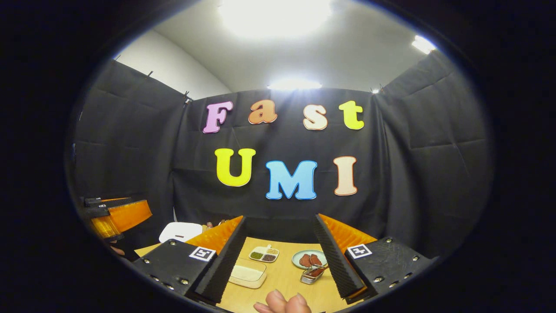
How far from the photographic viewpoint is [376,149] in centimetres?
87.6

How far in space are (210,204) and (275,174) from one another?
59.8 cm

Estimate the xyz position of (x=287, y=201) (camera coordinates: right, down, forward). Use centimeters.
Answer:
(6.0, 33.8, 93.4)

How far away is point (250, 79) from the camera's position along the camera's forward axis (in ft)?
8.409

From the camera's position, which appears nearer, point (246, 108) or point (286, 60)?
point (246, 108)

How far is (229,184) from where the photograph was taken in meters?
0.968

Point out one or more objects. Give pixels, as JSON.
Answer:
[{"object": "counter", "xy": [284, 278]}]

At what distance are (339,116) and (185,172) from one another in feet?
4.619

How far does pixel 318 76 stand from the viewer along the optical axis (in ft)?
7.485

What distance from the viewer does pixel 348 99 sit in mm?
1007

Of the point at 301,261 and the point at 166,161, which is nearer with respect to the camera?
the point at 301,261

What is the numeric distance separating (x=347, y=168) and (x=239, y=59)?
8.730ft

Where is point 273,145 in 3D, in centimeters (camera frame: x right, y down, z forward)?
(-4.1, -10.7, 99.5)

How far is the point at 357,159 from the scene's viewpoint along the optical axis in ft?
2.972

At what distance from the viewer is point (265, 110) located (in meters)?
1.032

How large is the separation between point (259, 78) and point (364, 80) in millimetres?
2255

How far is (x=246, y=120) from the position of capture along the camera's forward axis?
105.0cm

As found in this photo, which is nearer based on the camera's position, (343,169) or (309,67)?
(343,169)
